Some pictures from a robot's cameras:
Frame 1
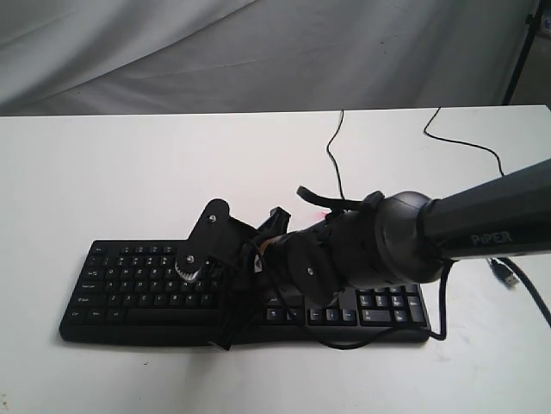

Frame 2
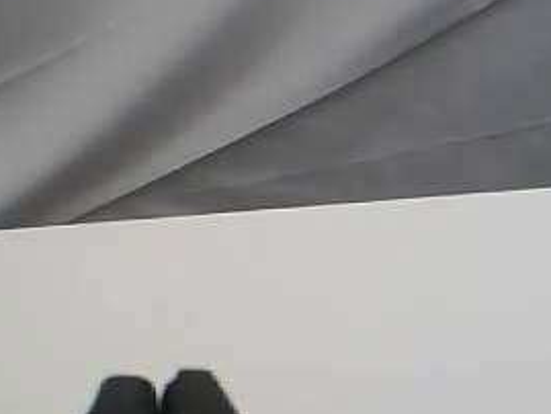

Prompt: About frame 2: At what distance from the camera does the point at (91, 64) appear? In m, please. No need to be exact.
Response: 1.10 meters

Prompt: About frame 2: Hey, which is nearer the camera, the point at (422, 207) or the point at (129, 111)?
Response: the point at (422, 207)

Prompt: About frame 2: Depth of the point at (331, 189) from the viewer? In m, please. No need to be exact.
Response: 1.20 meters

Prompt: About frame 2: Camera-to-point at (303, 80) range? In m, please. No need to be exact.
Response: 1.14 meters

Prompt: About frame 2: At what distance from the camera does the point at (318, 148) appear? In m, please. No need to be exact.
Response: 1.18 meters

